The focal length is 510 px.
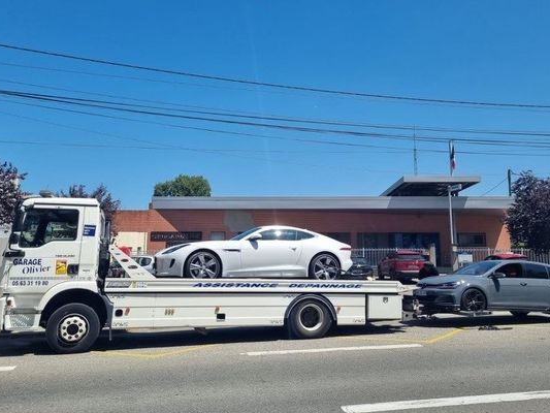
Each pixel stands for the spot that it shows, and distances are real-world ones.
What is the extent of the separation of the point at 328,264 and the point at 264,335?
2.16 m

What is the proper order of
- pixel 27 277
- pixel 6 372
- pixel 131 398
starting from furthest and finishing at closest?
1. pixel 27 277
2. pixel 6 372
3. pixel 131 398

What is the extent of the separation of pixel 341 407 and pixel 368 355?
316 cm

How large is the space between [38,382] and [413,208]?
28620mm

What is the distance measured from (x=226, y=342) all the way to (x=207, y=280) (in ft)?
5.15

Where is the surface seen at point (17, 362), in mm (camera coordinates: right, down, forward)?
(-4305, 2610, 8668)

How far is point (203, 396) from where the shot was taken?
249 inches

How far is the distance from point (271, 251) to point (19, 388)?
17.3ft

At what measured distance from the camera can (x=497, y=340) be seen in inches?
420

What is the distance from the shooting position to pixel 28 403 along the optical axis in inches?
243

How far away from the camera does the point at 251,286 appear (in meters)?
10.3

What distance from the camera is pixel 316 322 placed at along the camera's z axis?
423 inches

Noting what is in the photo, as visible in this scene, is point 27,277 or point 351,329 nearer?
point 27,277

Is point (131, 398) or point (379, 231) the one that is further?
point (379, 231)

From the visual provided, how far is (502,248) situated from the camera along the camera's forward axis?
34.5 metres

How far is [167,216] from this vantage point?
32966mm

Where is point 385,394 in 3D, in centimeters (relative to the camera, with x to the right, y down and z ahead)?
(137, 234, 636)

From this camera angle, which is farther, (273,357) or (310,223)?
(310,223)

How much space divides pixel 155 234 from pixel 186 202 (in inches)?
117

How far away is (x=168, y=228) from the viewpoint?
3303 cm

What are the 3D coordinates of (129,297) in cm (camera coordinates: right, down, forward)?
(-273, 172, 973)

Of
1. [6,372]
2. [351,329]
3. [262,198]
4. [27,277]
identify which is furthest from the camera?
[262,198]

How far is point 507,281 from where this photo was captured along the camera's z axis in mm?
13281
